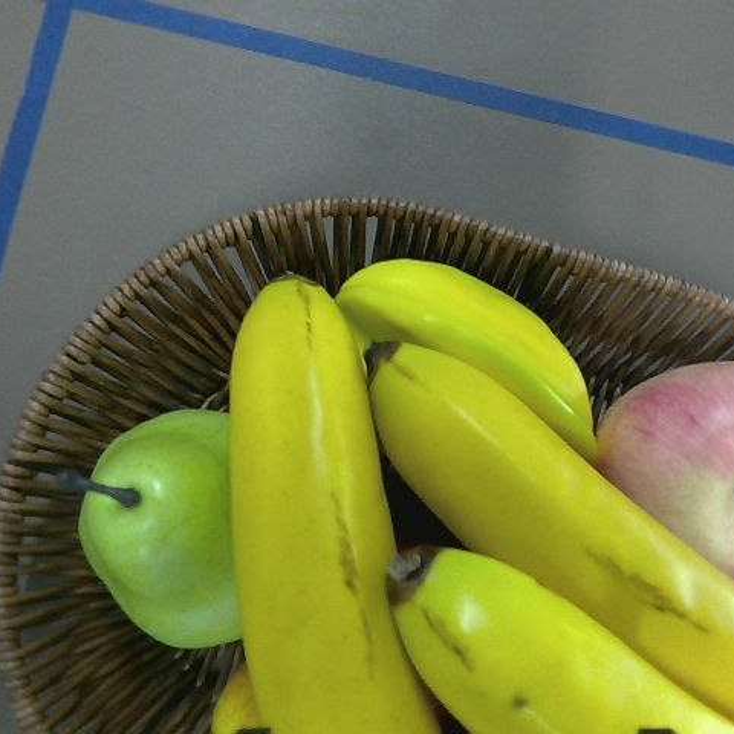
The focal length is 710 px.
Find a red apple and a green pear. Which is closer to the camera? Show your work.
Red apple: pixel (728, 450), depth ≈ 21.3 cm
Green pear: pixel (153, 528), depth ≈ 17.8 cm
Comparison: 17.8 < 21.3
Answer: green pear
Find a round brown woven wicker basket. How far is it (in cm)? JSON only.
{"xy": [150, 352], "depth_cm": 24.7}
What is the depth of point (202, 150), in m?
0.28
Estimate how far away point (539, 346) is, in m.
0.23
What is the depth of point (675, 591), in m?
0.18
